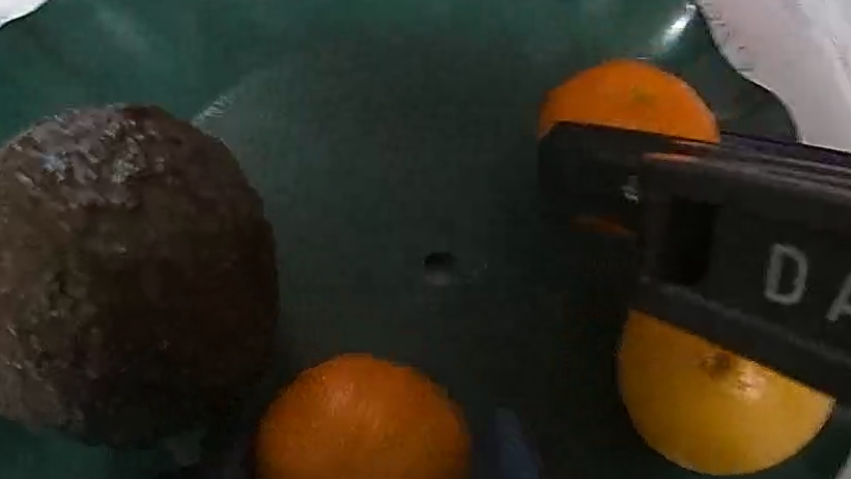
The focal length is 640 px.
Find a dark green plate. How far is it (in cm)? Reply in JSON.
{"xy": [374, 39], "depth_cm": 16.9}
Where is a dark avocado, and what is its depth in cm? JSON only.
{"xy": [98, 273], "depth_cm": 8.9}
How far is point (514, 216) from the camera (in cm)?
15.6
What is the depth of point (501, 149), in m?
0.162
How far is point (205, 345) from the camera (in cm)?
9.8
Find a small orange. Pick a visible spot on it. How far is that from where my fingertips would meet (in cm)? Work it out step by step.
Where the fingertips would meet: at (367, 424), depth ≈ 13.1 cm
Small orange: at (363, 446), depth ≈ 10.0 cm
Forward = object depth - fingertip depth = 10.0 - 13.1 = -3.1 cm
Right of the fingertips ≈ -0.1 cm
Down from the fingertips ≈ -0.4 cm
Distance = √(forward² + right² + down²) = √((-3.1)² + (-0.1)² + (-0.4)²) = 3.1 cm
